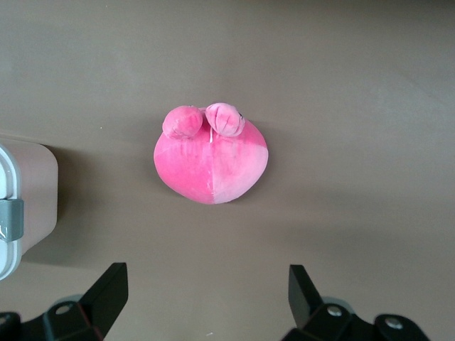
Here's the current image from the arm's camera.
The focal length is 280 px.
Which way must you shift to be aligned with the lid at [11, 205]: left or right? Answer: With respect to the fingers, the lid at [11, 205] is located on the left.
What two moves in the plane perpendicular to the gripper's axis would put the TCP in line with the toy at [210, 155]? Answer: The alignment correction needed for the toy at [210, 155] in the gripper's frame is 1.4 cm left and 5.5 cm up.
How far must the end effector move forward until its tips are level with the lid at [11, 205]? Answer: The forward offset of the lid at [11, 205] from the gripper's fingertips along the tool axis is 23.7 cm.
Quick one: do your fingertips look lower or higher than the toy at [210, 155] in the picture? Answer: In the picture, the fingertips appear lower than the toy at [210, 155].
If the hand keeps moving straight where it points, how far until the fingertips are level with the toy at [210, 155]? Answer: The axial distance from the jaws to the toy at [210, 155] is 24.1 cm.
